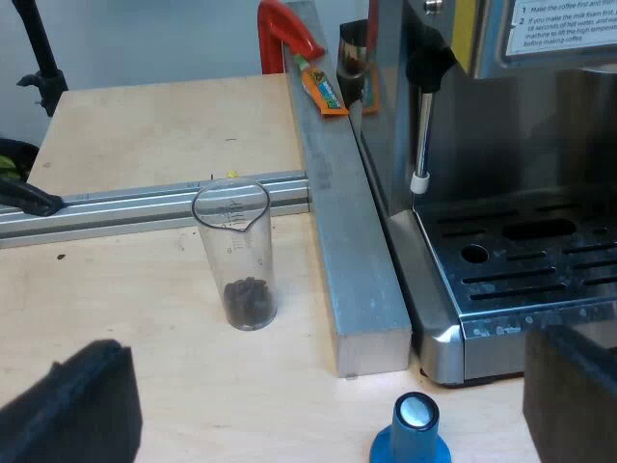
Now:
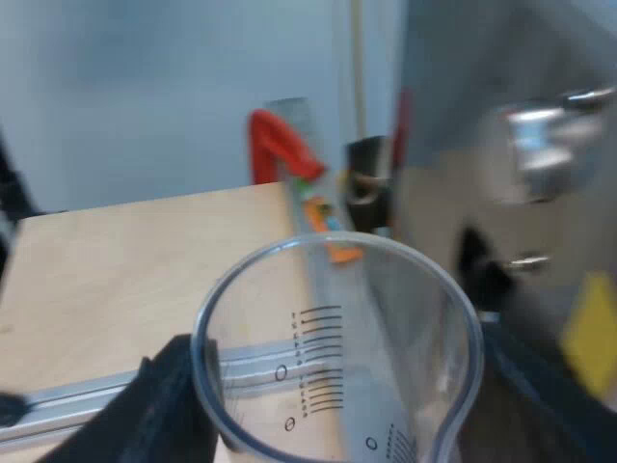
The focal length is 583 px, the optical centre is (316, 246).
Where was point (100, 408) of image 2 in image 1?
[122, 208]
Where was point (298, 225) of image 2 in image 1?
[295, 91]
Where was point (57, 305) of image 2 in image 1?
[89, 151]
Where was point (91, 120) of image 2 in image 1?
[124, 45]
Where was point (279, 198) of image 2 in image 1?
[283, 83]
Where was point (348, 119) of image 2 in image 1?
hidden
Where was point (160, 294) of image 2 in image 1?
[175, 147]
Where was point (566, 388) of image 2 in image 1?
on the gripper
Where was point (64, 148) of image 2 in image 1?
[98, 72]
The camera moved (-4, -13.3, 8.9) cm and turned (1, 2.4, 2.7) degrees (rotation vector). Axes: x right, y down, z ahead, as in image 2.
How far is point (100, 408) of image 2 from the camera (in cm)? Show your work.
Same point in image 1: (122, 208)
Lens distortion: small
Corrected for the turn = (122, 208) rotated by (-1, -2.4, -2.7) degrees = (93, 228)
Disparity in y = 228 − 408 = -180 px
Pixels from centre = 228 − 246 = -18 px
Depth = (focal length × move down − pixels from centre × move ahead) ÷ disparity = (583 × (-13.3) − (-18) × 8.9) ÷ (-180) = (-7753.9 − (-160.2)) ÷ (-180) = -7593.7 ÷ (-180) = 42.2 cm
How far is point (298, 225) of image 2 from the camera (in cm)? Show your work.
Same point in image 1: (295, 91)
Lens distortion: small
Corrected for the turn = (295, 91) rotated by (-1, -2.4, -2.7) degrees = (264, 103)
Disparity in y = 103 − 225 = -122 px
Pixels from centre = 103 − 246 = -143 px
Depth = (focal length × move down − pixels from centre × move ahead) ÷ disparity = (583 × (-13.3) − (-143) × 8.9) ÷ (-122) = (-7753.9 − (-1272.7)) ÷ (-122) = -6481.2 ÷ (-122) = 53.1 cm
